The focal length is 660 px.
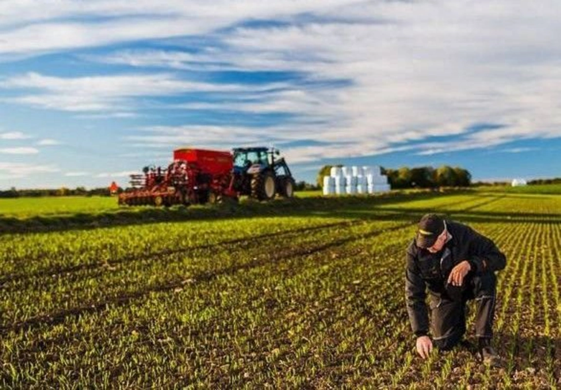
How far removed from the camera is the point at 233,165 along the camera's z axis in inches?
1377

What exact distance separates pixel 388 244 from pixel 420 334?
11.4 meters

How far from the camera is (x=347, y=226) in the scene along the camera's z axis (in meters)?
24.8

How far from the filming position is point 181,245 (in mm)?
17312

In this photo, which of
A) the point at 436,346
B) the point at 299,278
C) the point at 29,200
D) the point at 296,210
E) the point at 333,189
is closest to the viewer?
the point at 436,346

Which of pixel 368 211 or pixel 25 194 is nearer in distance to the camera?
pixel 368 211

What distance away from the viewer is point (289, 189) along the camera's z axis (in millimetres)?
38031

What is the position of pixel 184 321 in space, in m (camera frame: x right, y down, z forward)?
(-1.28, 1.69, 8.77)

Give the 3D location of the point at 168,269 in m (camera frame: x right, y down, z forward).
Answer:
(-2.26, 1.51, 13.30)

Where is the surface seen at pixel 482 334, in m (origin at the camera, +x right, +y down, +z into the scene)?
(2.15, 1.48, 6.98)

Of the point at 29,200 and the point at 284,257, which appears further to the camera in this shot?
the point at 29,200

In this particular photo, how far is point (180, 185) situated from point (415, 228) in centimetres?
1297

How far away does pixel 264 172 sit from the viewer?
35.5 metres

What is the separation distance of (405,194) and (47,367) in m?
63.6

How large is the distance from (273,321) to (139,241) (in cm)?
1019

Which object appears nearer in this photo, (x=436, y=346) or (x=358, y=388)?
(x=358, y=388)

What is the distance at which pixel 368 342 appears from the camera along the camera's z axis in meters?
7.75

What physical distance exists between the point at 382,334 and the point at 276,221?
59.2 feet

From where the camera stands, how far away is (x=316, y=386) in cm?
631

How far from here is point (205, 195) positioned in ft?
109

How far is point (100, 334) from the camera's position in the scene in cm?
820

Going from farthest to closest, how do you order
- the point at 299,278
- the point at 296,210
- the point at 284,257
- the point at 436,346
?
the point at 296,210 > the point at 284,257 > the point at 299,278 > the point at 436,346

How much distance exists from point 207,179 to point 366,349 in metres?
26.5
